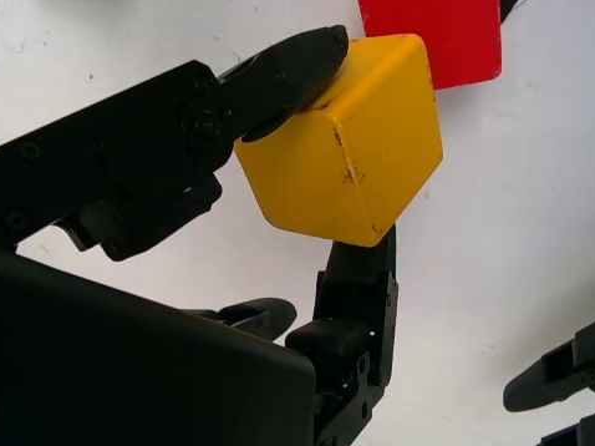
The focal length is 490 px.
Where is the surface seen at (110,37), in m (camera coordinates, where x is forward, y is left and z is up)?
(0.278, 0.108, 0.106)

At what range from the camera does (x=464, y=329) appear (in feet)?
1.179

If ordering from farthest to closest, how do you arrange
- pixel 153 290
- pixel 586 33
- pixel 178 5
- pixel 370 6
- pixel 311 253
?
pixel 153 290 > pixel 311 253 > pixel 178 5 > pixel 586 33 > pixel 370 6

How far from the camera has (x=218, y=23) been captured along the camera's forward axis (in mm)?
258

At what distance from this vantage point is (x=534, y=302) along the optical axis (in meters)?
0.325

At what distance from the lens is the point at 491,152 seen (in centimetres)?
26.7

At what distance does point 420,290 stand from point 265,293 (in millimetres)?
119

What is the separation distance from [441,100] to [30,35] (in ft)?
0.799

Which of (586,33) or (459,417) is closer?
(586,33)

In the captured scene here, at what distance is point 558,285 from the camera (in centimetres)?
31.1

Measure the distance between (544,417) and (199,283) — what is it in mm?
302

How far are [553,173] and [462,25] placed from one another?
0.120 m

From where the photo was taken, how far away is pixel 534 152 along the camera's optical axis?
26.0cm

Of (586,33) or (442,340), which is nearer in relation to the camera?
(586,33)

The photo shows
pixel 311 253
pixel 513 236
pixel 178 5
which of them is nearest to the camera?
pixel 178 5

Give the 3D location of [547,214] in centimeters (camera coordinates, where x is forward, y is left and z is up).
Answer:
(28.2, -14.0, 0.4)

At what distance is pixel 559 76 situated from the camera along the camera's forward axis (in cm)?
23.4

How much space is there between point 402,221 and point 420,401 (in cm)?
20.4

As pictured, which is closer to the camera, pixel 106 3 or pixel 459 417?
pixel 106 3

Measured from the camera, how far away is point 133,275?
414mm

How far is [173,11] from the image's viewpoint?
260 mm

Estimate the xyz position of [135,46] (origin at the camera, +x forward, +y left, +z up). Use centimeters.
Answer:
(27.8, 9.3, 10.1)

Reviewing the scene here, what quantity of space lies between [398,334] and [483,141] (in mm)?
176
